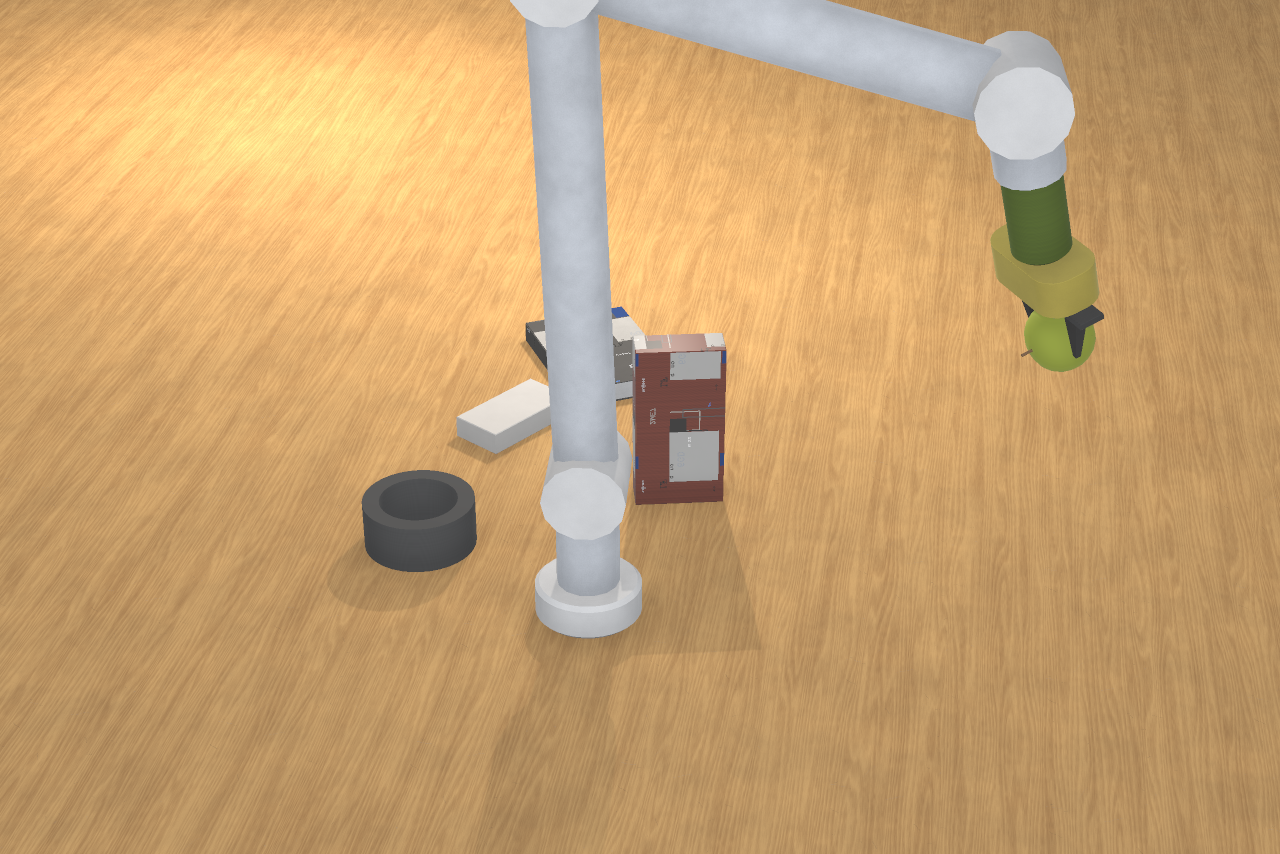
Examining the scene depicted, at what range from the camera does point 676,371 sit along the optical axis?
2.02 metres

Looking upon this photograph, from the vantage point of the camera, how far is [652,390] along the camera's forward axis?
2028 mm

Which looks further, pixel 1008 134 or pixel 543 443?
pixel 543 443

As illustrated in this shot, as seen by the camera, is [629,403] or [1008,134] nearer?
[1008,134]

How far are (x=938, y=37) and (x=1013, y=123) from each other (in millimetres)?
88

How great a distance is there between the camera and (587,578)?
6.176 ft

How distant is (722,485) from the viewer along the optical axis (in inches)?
82.20

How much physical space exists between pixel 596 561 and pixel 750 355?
559mm

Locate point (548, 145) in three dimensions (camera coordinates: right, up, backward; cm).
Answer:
(-7.4, 22.6, -168.0)

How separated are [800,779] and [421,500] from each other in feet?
1.73

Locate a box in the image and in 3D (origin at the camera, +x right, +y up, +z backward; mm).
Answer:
(507, 417), at (-139, 10, -2197)

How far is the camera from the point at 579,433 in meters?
1.81

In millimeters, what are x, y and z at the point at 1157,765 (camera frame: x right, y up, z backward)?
(431, -282, -1739)

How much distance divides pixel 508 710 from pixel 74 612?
434 millimetres

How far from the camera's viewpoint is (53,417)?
2.25 metres

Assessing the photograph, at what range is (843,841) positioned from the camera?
1.66 meters

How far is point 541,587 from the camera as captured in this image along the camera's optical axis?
190.4 centimetres

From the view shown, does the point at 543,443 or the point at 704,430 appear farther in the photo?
the point at 543,443
